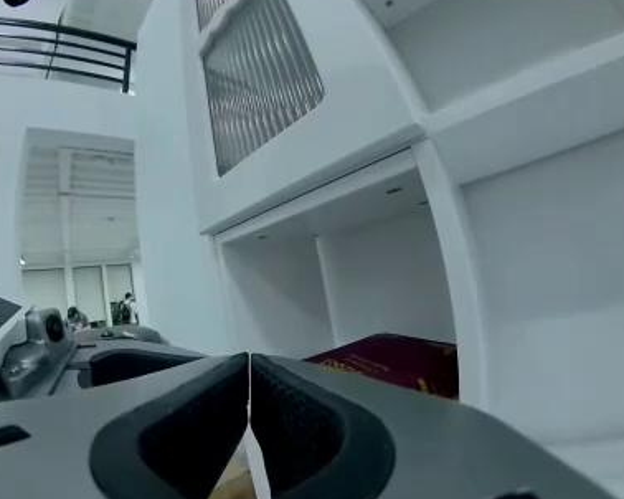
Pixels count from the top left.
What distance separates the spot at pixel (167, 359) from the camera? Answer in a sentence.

The spot at pixel (167, 359) lies at roughly 15.8 cm from the camera.

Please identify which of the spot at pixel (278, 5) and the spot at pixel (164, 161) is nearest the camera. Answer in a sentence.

Of the spot at pixel (164, 161) and the spot at pixel (278, 5), the one nearer the lens is the spot at pixel (278, 5).

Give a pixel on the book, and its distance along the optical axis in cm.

(398, 356), 30.5 cm

